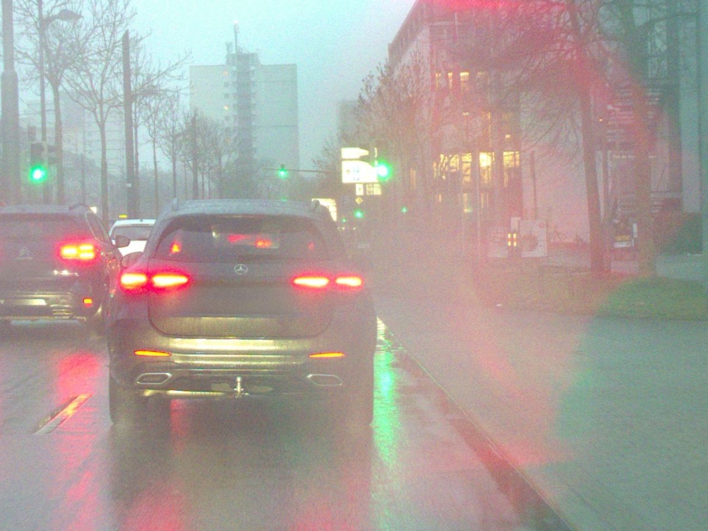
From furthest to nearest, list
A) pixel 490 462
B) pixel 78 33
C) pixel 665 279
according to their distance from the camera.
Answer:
pixel 78 33, pixel 665 279, pixel 490 462

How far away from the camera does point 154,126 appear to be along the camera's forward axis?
497 inches

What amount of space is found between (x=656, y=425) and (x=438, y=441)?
181cm

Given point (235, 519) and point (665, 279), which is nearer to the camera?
point (235, 519)

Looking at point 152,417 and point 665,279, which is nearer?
point 152,417

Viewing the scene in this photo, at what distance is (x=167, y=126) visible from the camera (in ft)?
41.6

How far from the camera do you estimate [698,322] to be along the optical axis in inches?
960

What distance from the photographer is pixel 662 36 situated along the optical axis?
31604 mm

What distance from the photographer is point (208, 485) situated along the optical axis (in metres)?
12.7

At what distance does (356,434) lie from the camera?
1271cm

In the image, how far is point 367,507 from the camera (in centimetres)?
1262

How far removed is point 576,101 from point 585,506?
74.1ft

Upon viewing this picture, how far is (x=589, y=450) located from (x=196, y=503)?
99.6 inches

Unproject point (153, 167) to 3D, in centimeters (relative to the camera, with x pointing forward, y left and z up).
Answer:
(1273, 131, 64)

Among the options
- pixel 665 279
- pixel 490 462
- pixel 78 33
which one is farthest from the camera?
pixel 78 33

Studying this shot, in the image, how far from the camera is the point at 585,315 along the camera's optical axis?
2659 centimetres

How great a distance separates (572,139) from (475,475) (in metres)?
19.8

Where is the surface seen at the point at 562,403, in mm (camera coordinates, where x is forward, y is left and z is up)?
(15279, -1625, -1070)

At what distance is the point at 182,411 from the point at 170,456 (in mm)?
314

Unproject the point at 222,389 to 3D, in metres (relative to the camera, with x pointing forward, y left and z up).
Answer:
(12.72, 0.86, -0.80)

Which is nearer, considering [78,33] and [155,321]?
[155,321]

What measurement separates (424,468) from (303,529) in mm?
871

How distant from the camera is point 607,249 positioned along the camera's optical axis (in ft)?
120
